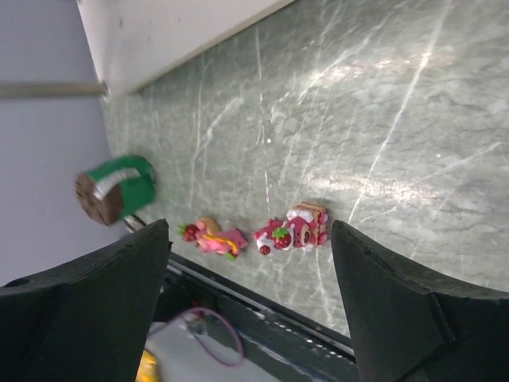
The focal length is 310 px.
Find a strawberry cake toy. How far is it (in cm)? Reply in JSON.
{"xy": [303, 230], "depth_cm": 36.1}
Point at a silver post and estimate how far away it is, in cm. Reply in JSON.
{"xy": [25, 91], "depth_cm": 45.3}
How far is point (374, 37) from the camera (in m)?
0.295
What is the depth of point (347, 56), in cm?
31.6
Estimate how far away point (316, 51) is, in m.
0.337
